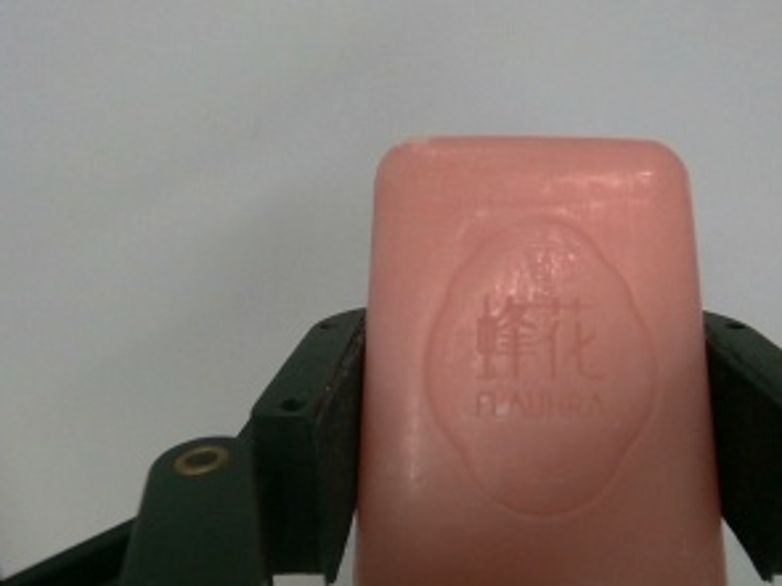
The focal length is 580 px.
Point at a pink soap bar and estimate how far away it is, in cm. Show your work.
Position in the image: (539, 518)
Endpoints: (367, 387), (706, 387)
Apparent span = 706 − 367 = 339 px
True span ≈ 4.8 cm
Distance from the camera = focal length × true span ÷ apparent span = 580 × 4.8 ÷ 339 = 8.2 cm
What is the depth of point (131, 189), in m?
0.175
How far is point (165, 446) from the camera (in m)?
0.152
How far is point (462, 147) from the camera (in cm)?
8.7
